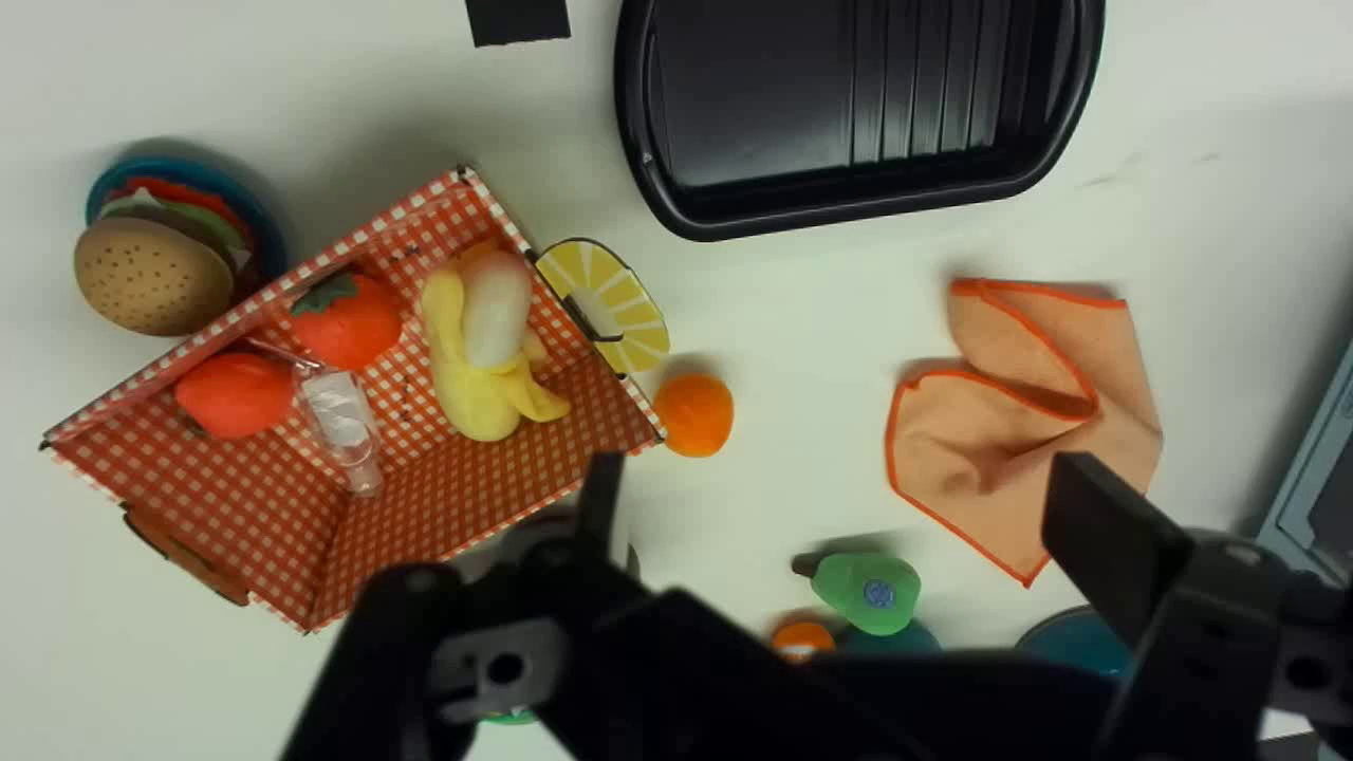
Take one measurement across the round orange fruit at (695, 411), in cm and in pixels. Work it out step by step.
Physical size: about 5.4 cm
Edge pixels: (682, 376), (712, 454)
Apparent size = sqrt((712 - 682)^2 + (454 - 376)^2) = 84 px
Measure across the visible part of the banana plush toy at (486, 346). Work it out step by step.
Physical size: about 10.7 cm
Edge pixels: (460, 260), (512, 431)
Apparent size = sqrt((512 - 460)^2 + (431 - 260)^2) = 179 px
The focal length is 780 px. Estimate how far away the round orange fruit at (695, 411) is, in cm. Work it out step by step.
Distance = focal length * physical size / apparent size = 780 * 5.4 / 84 = 50.1 cm
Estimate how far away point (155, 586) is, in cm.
56.7
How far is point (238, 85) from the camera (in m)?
0.395
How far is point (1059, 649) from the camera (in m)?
0.685
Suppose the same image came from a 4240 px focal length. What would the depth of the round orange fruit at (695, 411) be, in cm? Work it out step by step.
Distance = focal length * physical size / apparent size = 4240 * 5.4 / 84 = 272.6 cm
